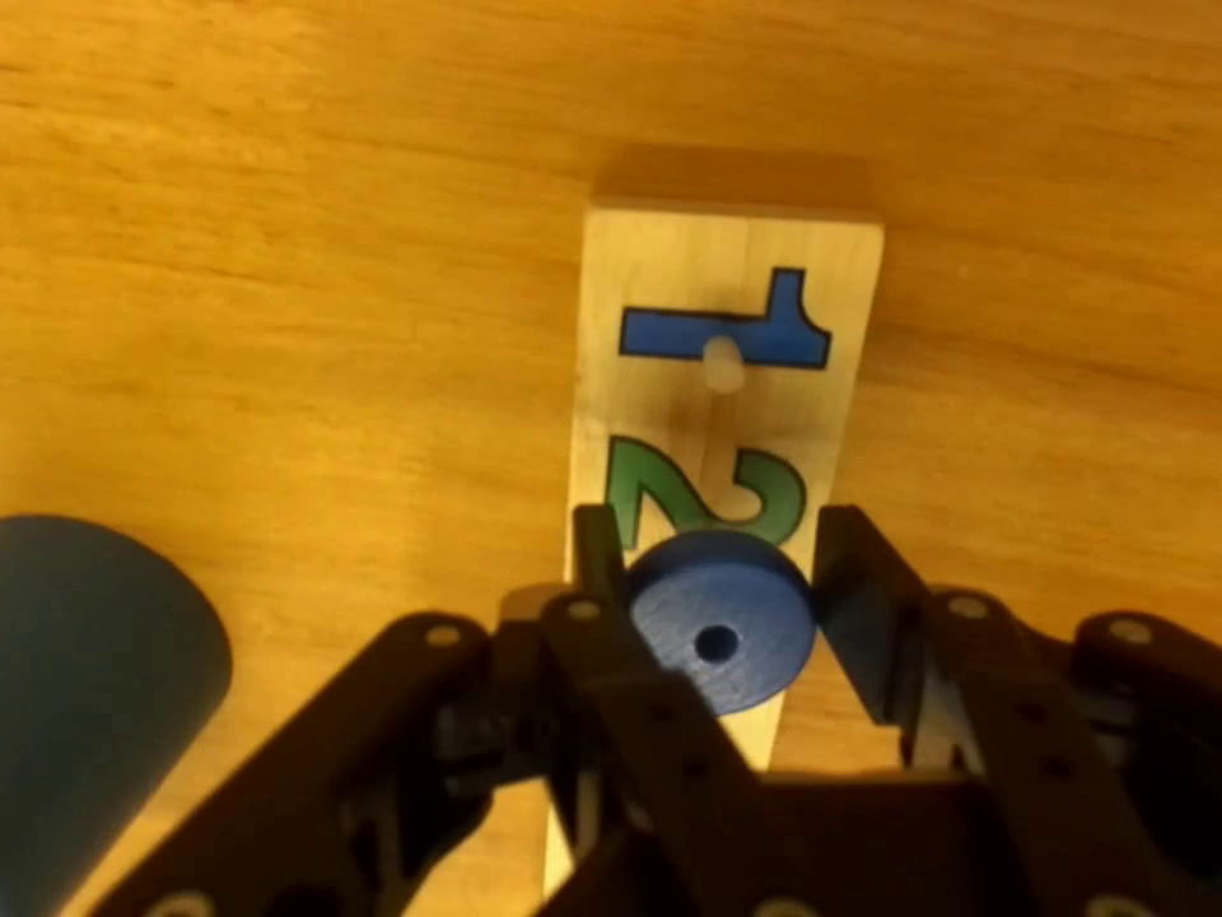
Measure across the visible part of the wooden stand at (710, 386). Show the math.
True size ≈ 5.3 cm
Endpoints: (576, 379), (851, 395)
Size in the image = sqrt((851 - 576)^2 + (395 - 379)^2) = 275 px
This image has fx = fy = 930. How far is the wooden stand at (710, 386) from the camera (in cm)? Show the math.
Distance = focal length * true size / size in the image = 930 * 5.3 / 275 = 17.9 cm
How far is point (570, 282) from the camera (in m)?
0.186
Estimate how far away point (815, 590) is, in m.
0.171
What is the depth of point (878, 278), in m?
0.180
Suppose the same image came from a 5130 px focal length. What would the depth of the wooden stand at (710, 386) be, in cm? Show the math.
Distance = focal length * true size / size in the image = 5130 * 5.3 / 275 = 98.9 cm
